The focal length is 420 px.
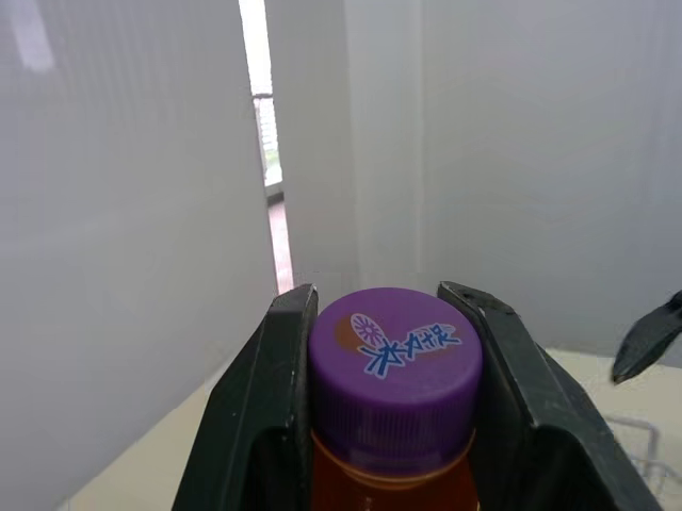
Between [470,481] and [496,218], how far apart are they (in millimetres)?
849

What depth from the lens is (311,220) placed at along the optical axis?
0.900m

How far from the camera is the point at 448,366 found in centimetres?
6.8

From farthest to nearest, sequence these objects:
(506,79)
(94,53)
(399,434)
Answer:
(506,79) → (94,53) → (399,434)

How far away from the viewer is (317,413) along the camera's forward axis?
71 mm

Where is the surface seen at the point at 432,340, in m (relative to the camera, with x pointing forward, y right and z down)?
(0.073, 0.016, 0.015)

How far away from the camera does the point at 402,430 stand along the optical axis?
63mm

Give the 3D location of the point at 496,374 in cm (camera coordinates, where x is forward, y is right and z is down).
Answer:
(6.9, 2.6, 2.0)

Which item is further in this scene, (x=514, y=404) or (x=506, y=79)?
(x=506, y=79)

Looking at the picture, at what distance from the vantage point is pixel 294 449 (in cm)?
6.0

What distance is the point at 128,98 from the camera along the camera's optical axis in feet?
1.934

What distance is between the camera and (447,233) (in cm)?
90.9

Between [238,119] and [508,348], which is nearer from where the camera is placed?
[508,348]

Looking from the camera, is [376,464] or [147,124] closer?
[376,464]

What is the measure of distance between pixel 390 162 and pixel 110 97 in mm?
508

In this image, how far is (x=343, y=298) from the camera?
87mm

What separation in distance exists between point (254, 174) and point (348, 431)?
0.829 meters

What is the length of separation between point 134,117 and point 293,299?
2.056 feet

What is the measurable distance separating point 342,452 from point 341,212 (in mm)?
799

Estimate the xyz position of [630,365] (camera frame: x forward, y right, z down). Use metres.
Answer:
(0.204, 0.143, 0.054)

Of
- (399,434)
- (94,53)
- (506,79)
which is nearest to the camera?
(399,434)

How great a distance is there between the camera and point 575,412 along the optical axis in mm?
60
